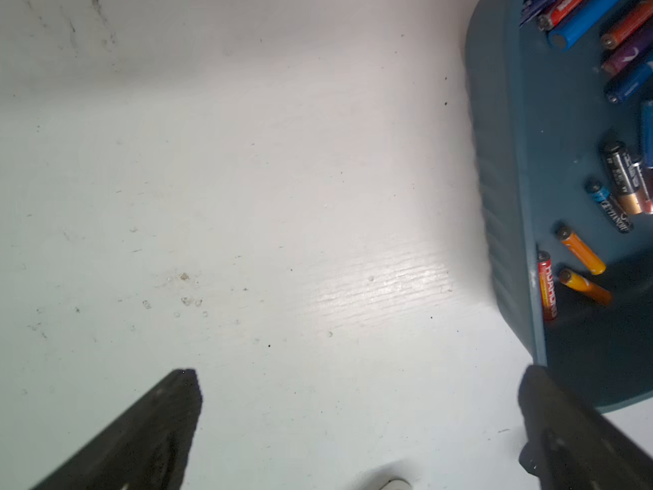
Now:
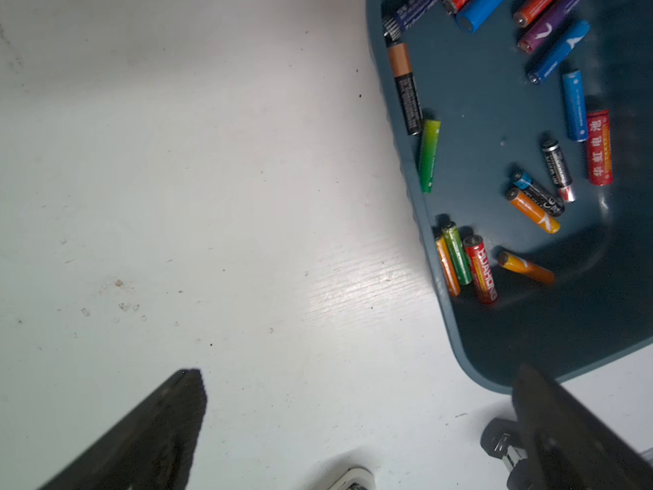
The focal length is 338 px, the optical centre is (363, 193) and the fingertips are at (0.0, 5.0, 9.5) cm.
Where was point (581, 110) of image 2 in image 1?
out of view
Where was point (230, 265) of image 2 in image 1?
[298, 265]
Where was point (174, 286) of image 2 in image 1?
[239, 283]
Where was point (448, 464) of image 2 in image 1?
[486, 480]
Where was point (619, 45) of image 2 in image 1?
out of view
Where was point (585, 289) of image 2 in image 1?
[643, 312]
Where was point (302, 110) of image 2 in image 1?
[388, 113]
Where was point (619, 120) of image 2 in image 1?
out of view
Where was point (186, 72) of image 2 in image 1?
[281, 65]
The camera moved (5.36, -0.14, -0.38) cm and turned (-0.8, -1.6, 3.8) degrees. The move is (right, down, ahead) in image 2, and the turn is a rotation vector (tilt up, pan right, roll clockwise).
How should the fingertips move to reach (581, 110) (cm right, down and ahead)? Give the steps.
Match in image 1: out of view, so can't triangulate
Estimated depth ≈ 21.7 cm
Right of the camera ≈ 14.1 cm
Down from the camera ≈ -5.0 cm
Offset = (right, down, depth) - fingertips = (14.1, -5.0, 21.7) - (0.0, 5.0, 9.5) = (14.1, -10.0, 12.2) cm
If I closed now, would that point be between the fingertips? no
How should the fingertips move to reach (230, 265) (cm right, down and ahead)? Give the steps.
Match in image 1: (298, 265)
Lens distortion: small
Without the rotation = (298, 265) rotated by (0.8, 1.6, -3.8) degrees = (313, 264)
Shift in x = 313 - 230 = 83 px
Pixels from centre = 313 - 363 = -50 px
Depth = (focal length * move right - pixels from centre * move ahead) / shift = (338 * 5.36 - (-50) * (-0.38)) / 83 = (1811.68 - 19) / 83 = 1792.68 / 83 = 21.6 cm
Right of the camera ≈ -8.5 cm
Down from the camera ≈ 4.3 cm
Offset = (right, down, depth) - fingertips = (-8.5, 4.3, 21.6) - (0.0, 5.0, 9.5) = (-8.5, -0.7, 12.1) cm
If I closed now, would that point be between the fingertips? no
